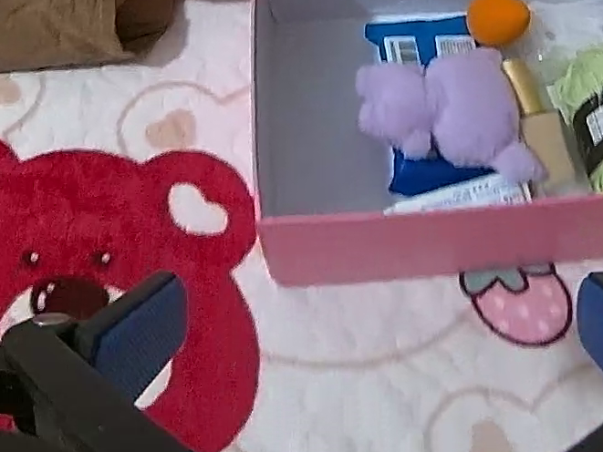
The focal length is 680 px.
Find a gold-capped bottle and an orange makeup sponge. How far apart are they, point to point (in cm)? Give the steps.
Gold-capped bottle: pixel (538, 130), depth ≈ 43.2 cm
Orange makeup sponge: pixel (499, 16), depth ≈ 45.5 cm
Gap in the image plane ≈ 8.0 cm
Depth gap = 45.5 − 43.2 = 2.3 cm
Distance = √(gap in the image plane² + depth gap²) = √(8.0² + 2.3²) = 8.3 cm
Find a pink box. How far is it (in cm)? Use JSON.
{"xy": [488, 240], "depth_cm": 36.2}
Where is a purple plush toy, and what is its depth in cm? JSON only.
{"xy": [442, 112], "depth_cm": 41.3}
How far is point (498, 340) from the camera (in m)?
0.393
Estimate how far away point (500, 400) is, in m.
0.372
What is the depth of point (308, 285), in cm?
40.2
